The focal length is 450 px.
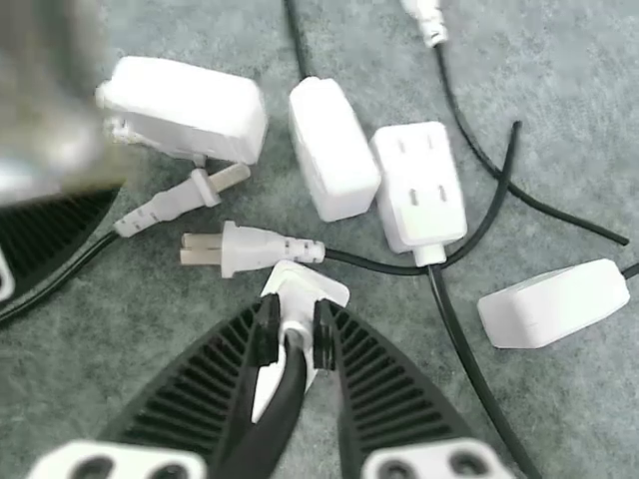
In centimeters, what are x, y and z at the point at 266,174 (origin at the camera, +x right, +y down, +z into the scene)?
(-2.7, -2.8, 18.9)

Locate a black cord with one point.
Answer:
(251, 250)

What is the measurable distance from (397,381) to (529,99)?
176mm

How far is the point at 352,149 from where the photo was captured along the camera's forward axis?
6.42 inches

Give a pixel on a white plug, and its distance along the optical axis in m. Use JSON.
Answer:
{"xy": [175, 200], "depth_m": 0.165}

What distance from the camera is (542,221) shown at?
203 mm

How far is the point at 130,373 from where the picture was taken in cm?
16.6

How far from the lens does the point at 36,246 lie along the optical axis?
0.377ft

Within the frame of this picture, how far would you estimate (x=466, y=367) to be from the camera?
0.592 ft

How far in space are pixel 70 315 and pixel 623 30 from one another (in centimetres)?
29.3

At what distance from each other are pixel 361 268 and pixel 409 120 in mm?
73

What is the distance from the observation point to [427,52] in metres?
0.21

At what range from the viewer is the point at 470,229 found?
197mm

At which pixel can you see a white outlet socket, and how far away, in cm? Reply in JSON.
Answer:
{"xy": [305, 289], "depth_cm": 15.4}

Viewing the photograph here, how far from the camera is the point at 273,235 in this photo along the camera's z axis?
0.17 meters

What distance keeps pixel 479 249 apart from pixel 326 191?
3.06 inches

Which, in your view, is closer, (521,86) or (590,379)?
(590,379)

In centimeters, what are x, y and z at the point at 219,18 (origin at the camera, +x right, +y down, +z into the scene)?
(-5.0, -9.9, 20.2)

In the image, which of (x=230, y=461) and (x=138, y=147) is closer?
(x=230, y=461)

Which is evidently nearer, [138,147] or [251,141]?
[251,141]
